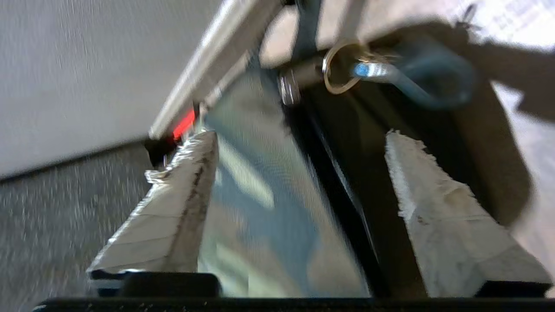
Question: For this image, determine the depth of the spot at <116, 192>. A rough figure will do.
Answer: Maybe 60 cm.

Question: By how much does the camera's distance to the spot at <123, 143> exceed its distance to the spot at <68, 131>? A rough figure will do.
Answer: by 20 cm

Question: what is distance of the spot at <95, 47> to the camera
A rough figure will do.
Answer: Maybe 27 cm.

